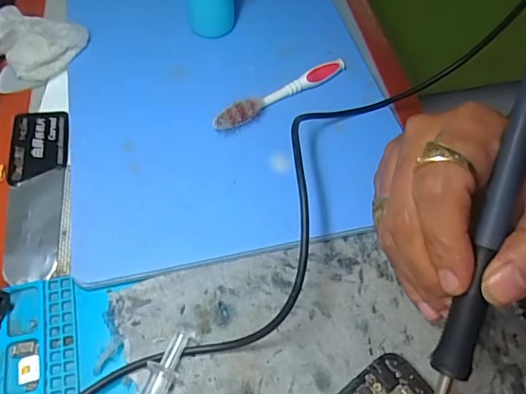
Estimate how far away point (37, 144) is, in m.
0.308
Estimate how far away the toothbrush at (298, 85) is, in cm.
33.4
